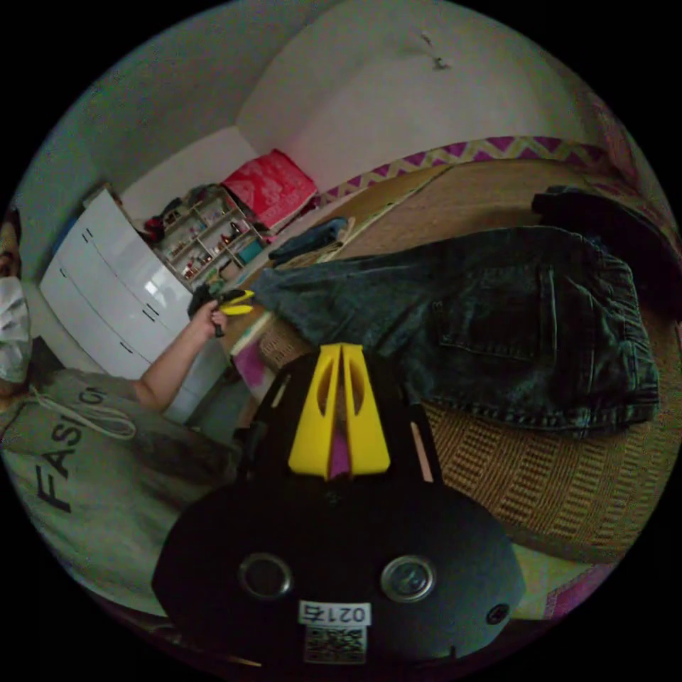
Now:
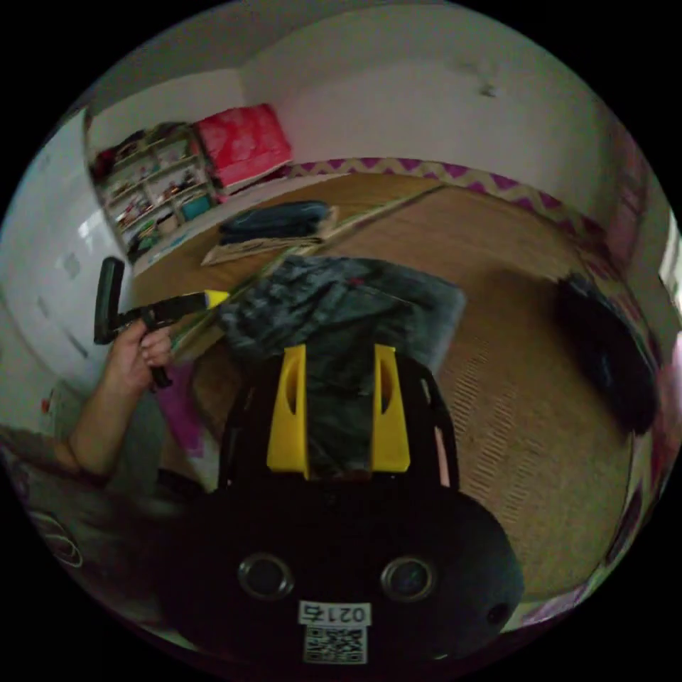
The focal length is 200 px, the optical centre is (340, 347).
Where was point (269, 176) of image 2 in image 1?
[304, 210]
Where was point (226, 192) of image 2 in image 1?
[272, 232]
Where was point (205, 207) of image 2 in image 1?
[258, 249]
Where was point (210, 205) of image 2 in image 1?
[262, 247]
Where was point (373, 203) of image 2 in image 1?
[386, 210]
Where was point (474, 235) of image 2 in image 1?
[470, 206]
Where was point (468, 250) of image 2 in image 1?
[460, 222]
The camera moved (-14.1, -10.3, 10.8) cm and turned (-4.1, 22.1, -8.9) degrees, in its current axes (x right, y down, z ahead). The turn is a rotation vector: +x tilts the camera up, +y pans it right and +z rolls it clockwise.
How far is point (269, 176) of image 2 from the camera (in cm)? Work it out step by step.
Match in image 1: (304, 210)
Lens distortion: too large to triangulate
Depth ≈ 186.0 cm
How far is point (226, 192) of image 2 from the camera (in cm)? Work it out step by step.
Match in image 1: (272, 232)
Lens distortion: too large to triangulate
Depth ≈ 166.3 cm
